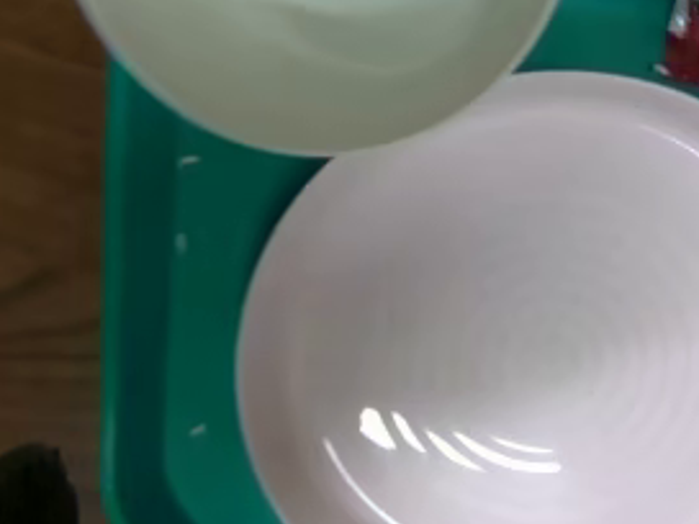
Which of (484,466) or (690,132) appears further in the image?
(484,466)

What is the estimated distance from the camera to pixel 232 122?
0.680ft

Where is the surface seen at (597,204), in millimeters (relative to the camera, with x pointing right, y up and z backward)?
(75, 17, -243)

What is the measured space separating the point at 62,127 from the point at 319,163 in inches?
3.09

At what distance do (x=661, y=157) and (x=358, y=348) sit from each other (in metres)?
0.110

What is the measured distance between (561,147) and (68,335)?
16.7cm

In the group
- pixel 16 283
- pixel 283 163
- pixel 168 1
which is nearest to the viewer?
pixel 168 1

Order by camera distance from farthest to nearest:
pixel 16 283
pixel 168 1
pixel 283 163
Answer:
1. pixel 16 283
2. pixel 283 163
3. pixel 168 1

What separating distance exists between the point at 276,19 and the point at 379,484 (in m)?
0.151

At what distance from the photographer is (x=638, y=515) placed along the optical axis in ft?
0.892

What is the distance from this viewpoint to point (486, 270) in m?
0.254

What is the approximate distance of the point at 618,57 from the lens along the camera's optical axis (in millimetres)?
231

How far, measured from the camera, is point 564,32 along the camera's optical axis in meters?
0.231

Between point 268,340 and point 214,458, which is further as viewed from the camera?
point 214,458

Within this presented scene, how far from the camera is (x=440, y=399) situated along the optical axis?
269 millimetres

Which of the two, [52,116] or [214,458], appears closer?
[52,116]

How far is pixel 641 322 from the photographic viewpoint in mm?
253

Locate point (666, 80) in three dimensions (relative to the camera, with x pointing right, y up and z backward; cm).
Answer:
(9.3, 5.3, -23.1)

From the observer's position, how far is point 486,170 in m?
0.244

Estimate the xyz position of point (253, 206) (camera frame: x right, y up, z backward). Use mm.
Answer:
(-28, 17, -260)

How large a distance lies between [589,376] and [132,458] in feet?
0.480

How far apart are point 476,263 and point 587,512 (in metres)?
0.094

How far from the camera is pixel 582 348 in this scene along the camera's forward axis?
0.258m
